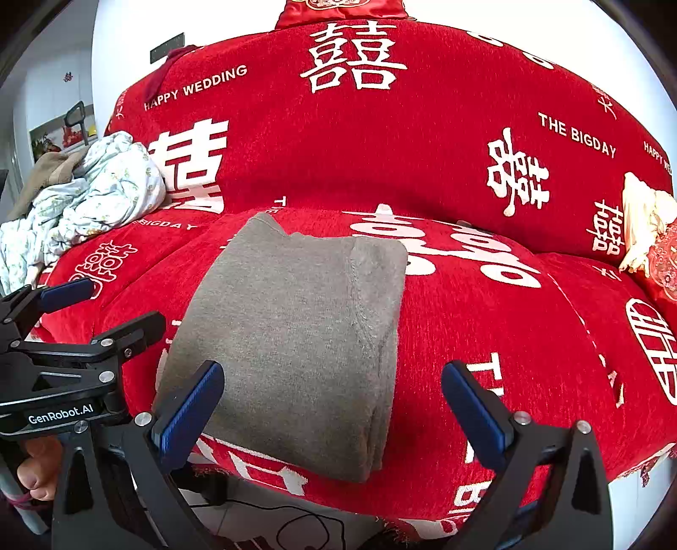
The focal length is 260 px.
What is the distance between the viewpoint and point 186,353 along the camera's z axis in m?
0.189

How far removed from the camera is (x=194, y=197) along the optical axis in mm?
670

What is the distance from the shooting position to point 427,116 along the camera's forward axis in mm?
443

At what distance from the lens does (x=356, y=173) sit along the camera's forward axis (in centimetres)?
51.6

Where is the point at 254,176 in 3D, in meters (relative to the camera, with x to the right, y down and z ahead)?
(-0.193, -0.277, 0.578)

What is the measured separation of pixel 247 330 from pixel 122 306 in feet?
0.908

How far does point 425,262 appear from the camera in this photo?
0.356 m

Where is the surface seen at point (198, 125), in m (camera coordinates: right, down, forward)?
(-0.391, -0.478, 0.576)

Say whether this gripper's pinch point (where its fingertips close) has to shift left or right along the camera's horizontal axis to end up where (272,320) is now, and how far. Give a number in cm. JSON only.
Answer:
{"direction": "left", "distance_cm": 5.0}

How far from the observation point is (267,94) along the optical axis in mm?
517

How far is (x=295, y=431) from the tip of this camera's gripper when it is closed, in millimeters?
74

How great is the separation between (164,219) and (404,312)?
631 mm

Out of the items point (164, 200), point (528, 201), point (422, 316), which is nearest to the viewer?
point (422, 316)

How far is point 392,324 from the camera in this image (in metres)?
0.202

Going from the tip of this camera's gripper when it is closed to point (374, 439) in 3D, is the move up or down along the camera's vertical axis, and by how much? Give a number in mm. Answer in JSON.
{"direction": "down", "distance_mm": 74}

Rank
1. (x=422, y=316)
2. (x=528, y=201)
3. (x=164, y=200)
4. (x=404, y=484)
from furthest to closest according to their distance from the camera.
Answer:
(x=164, y=200) → (x=528, y=201) → (x=422, y=316) → (x=404, y=484)

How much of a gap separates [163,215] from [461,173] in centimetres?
75.5

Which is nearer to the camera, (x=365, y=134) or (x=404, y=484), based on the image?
(x=404, y=484)

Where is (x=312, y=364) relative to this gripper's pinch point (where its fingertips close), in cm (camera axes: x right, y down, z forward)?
(-1.6, 1.8, 5.5)

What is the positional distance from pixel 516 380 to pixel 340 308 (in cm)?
19.2

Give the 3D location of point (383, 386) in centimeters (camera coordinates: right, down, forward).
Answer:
(3.8, 7.3, 18.2)

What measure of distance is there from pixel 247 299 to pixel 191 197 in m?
0.638

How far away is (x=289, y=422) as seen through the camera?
0.163 m

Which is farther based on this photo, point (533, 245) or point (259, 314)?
point (533, 245)

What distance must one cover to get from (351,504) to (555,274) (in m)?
0.572

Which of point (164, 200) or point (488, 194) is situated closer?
point (488, 194)

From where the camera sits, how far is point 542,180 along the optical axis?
1.385 ft
